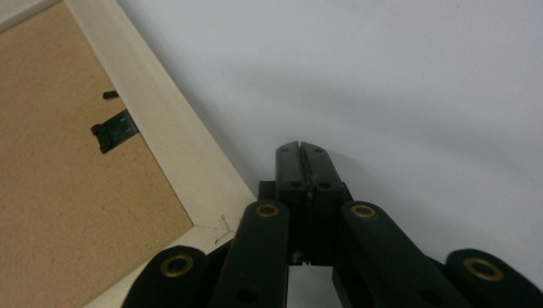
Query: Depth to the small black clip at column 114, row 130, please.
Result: 13.9 centimetres.
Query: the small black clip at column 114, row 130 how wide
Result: 2.0 centimetres.
